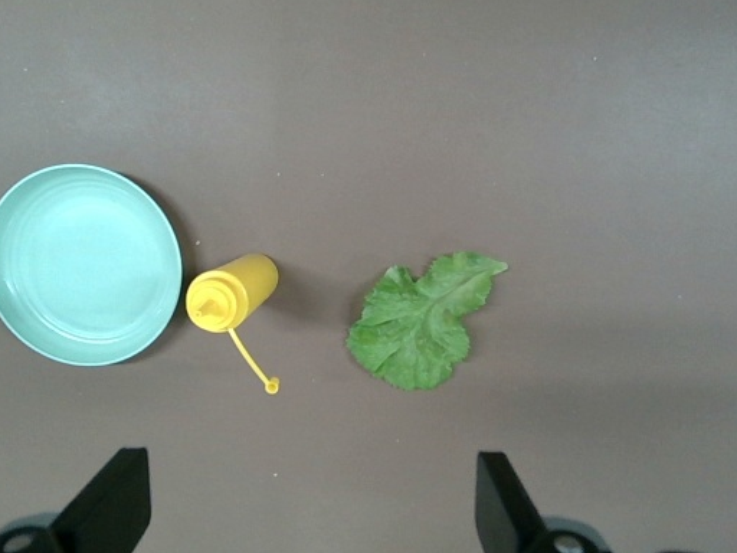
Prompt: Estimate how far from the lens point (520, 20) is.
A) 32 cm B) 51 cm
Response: B

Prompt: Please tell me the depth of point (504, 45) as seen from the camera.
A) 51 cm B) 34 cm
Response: A

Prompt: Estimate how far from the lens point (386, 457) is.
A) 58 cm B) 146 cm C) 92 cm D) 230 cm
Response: A

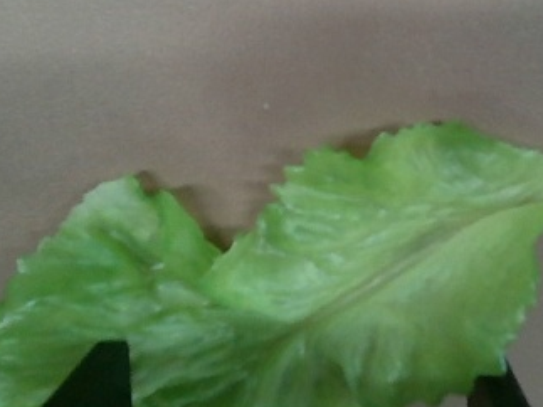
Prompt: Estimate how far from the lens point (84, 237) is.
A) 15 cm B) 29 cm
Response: A

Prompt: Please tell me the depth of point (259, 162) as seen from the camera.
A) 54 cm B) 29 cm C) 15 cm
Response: C

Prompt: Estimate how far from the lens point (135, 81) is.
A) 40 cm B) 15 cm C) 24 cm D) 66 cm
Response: B

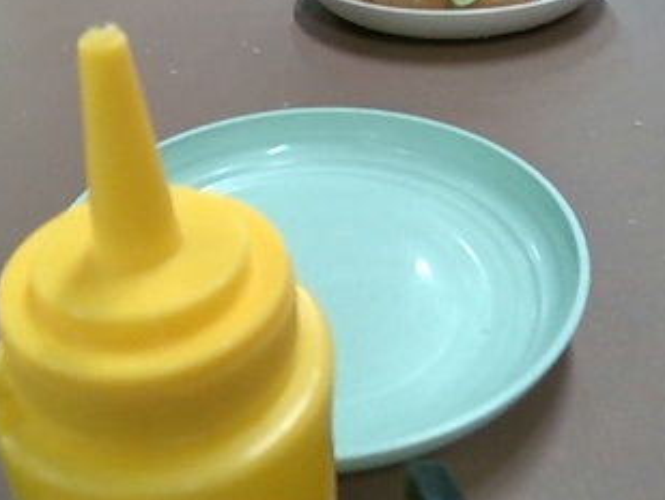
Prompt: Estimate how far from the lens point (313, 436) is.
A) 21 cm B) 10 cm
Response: B

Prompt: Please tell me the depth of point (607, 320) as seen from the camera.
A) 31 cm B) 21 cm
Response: A

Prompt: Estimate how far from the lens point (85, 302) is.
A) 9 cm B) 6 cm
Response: A

